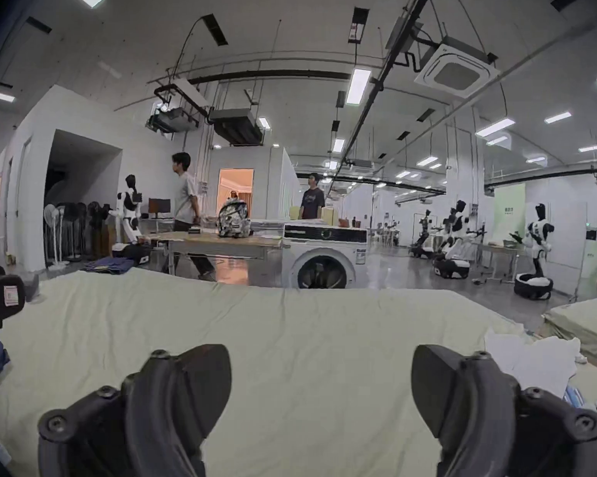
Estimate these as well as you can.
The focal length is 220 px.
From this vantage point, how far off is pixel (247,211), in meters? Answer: 1.54 m
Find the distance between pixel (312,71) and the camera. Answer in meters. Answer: 3.40 m
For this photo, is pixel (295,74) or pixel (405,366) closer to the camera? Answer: pixel (405,366)
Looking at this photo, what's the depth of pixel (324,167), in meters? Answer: 8.52 m
